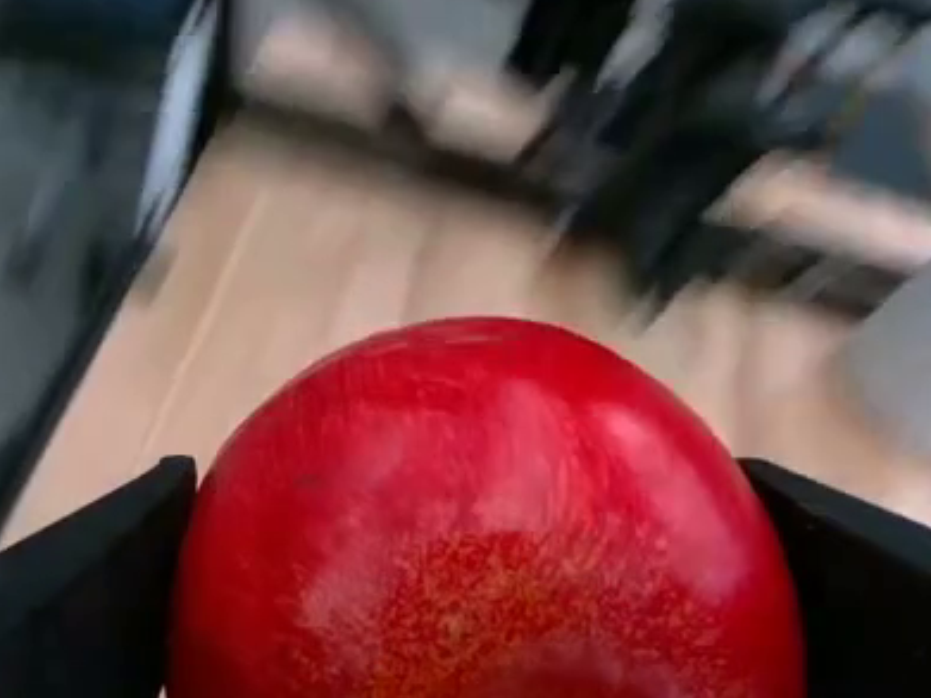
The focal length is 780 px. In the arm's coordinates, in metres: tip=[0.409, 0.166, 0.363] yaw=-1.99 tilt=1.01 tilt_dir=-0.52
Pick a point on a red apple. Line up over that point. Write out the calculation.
Red apple: at (484, 553)
Spot straight below the gripper: (476, 485)
Error right in the image ≈ -0.007 m
Error up in the image ≈ -0.021 m
Image right, in the arm's axes = (cos(yaw), sin(yaw)) = (cos(-1.99), sin(-1.99)) = (-0.407, -0.913)
Image up, in the arm's axes = (-sin(yaw), cos(yaw)) = (0.913, -0.407)
Move = error right × image right + error up × image up = -0.007 × (-0.407, -0.913) + (-0.021) × (0.913, -0.407) = (-0.016, 0.015) m
Goal = tip + move = (0.409, 0.166) + (-0.016, 0.015) = (0.393, 0.181) m
Length of the move = √((-0.016)² + 0.015²) = 0.022 m
Already lined up (within 0.02 m)? 0.022 ≥ 0.02, so no
